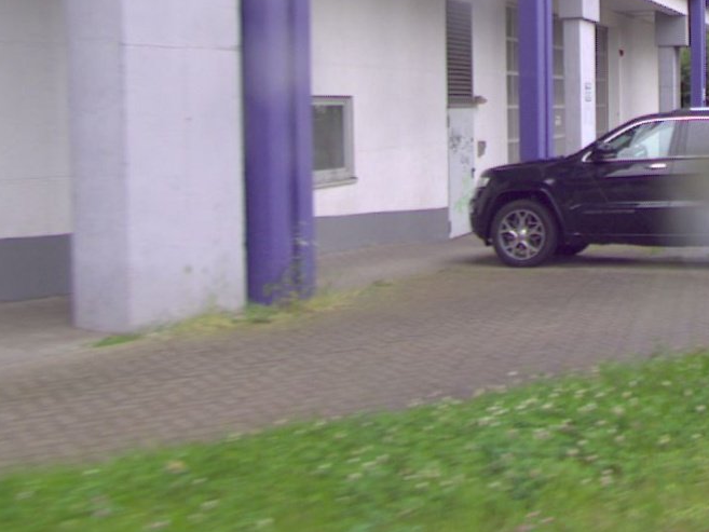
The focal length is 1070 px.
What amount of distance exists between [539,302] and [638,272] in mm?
2220

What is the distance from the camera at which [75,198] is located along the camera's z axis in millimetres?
8355

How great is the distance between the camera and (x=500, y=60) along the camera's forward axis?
1956cm

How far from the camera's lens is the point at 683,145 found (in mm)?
11312

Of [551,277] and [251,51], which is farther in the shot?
[551,277]

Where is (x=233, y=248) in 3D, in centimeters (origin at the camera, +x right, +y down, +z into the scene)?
(-91, -14, 881)

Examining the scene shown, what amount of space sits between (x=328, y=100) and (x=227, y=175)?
19.0ft

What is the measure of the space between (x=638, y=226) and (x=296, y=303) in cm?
425

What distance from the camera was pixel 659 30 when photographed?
26.9m

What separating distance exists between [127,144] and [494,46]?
12373 mm

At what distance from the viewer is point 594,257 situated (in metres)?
12.6

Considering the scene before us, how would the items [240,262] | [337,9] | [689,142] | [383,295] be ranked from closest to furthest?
[240,262] < [383,295] < [689,142] < [337,9]

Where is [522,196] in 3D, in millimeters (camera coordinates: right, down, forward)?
(1907, -737, 12061)

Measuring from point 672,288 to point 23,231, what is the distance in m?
5.66

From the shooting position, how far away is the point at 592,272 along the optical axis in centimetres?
1088

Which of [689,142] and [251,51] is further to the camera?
[689,142]

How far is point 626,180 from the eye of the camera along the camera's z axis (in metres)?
11.5

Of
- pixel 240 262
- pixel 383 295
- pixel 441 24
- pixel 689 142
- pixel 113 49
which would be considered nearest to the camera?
pixel 113 49

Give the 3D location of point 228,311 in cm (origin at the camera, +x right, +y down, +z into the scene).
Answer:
(-93, 32, 870)

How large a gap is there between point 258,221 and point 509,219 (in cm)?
401

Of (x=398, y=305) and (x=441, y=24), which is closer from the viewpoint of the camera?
(x=398, y=305)

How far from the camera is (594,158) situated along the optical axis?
11.6 meters

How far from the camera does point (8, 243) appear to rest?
32.1ft
